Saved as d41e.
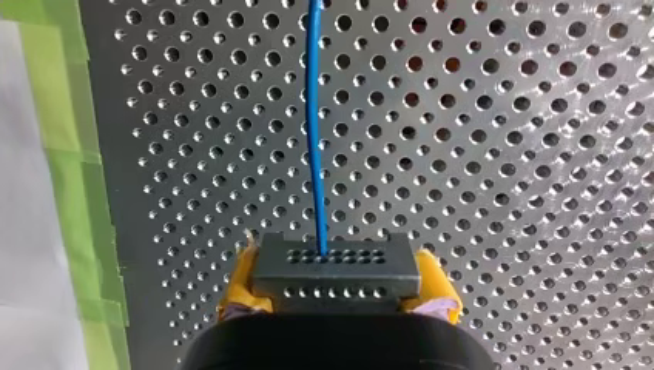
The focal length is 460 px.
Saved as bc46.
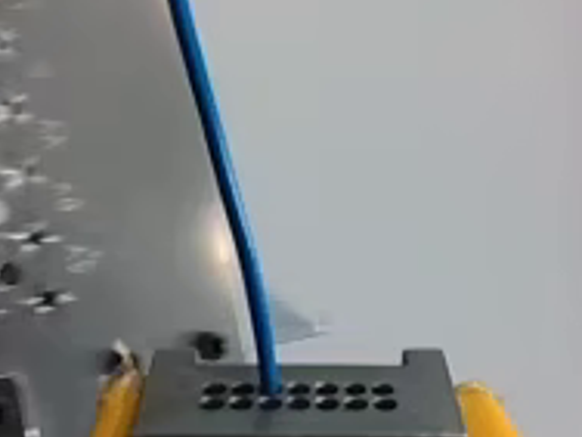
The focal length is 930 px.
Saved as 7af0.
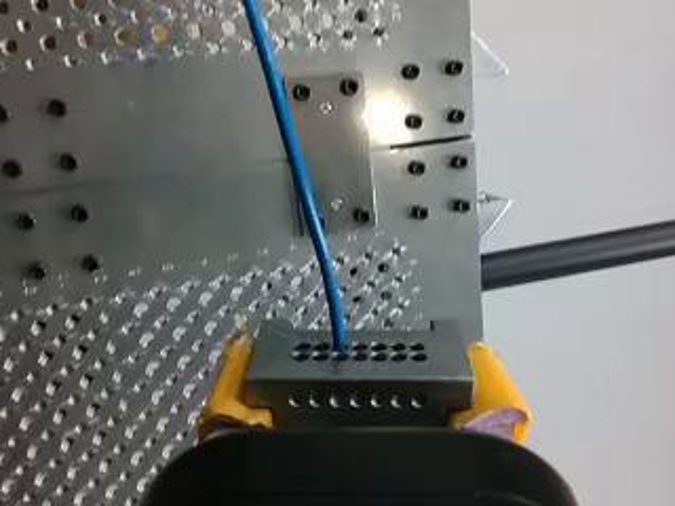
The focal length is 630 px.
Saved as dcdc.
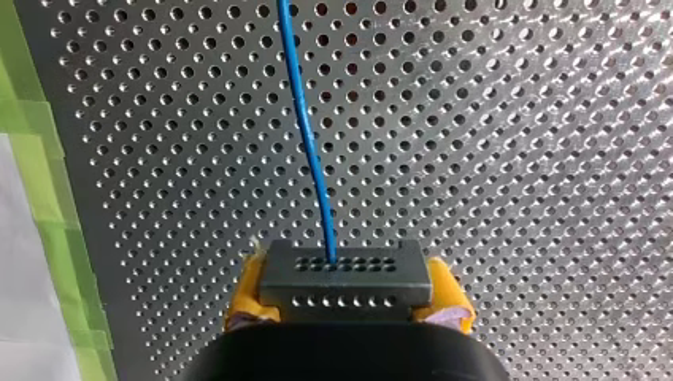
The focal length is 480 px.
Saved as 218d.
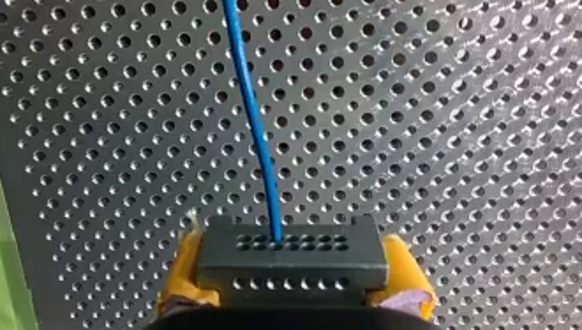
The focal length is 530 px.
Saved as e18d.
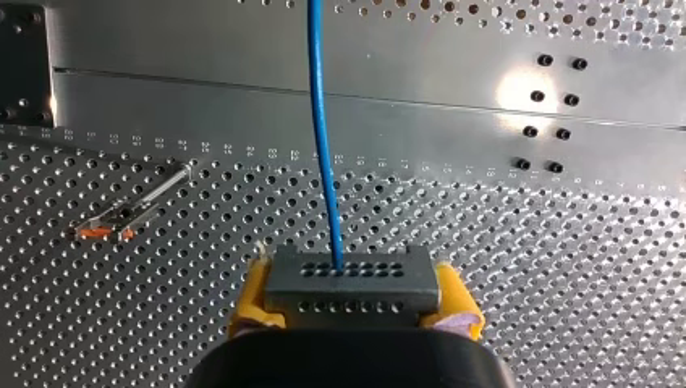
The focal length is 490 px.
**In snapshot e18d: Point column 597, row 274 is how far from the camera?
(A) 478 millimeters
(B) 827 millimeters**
A

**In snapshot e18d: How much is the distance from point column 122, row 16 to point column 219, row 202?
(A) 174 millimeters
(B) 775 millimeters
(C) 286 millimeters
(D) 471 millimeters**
A

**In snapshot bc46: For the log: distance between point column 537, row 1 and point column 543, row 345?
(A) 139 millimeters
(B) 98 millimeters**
A

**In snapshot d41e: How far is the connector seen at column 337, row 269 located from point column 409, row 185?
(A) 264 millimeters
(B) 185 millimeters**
B

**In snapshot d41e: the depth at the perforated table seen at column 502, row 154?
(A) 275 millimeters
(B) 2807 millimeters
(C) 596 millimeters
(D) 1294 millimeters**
A

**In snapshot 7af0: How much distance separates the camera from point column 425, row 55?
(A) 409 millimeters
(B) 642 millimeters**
A

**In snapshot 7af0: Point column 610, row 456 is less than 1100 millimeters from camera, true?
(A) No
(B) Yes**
B

